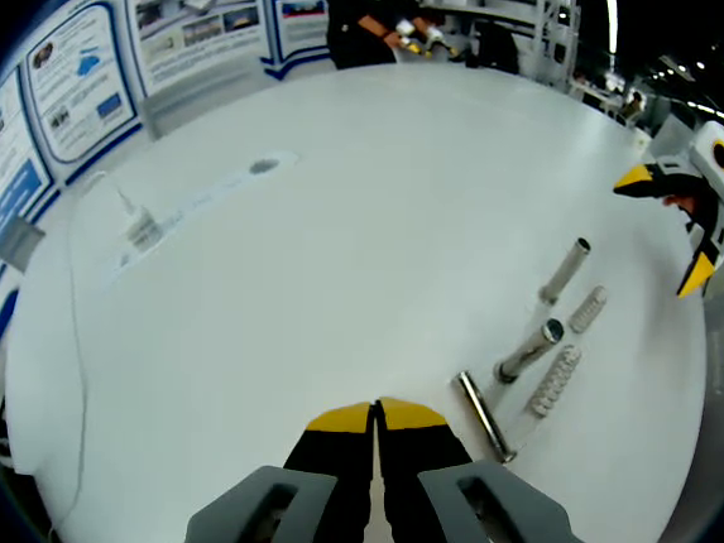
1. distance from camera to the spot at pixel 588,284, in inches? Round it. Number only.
7
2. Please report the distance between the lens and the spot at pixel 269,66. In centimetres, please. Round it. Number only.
150
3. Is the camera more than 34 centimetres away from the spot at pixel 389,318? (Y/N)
N
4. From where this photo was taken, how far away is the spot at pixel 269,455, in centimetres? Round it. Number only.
12
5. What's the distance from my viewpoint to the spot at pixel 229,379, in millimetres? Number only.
145
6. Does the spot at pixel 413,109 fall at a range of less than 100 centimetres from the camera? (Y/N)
Y
